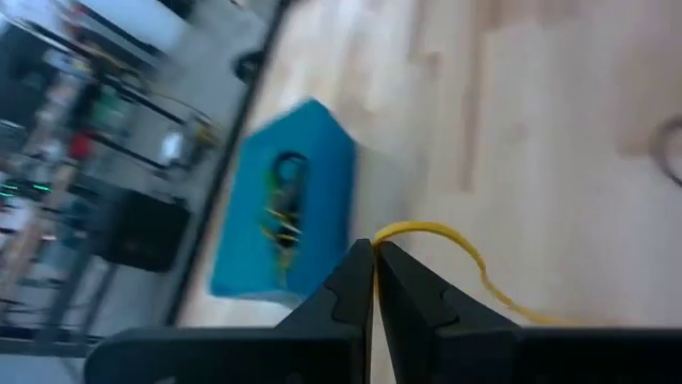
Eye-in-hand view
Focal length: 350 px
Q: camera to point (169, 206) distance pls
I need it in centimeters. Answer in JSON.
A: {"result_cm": 261.1}
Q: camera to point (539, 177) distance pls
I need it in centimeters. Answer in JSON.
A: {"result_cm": 22.8}
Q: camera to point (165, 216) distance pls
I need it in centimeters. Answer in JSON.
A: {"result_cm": 258.0}
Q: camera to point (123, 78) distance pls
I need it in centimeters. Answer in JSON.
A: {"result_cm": 318.7}
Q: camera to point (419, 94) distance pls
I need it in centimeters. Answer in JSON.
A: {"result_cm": 33.5}
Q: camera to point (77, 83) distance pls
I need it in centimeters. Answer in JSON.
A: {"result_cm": 272.4}
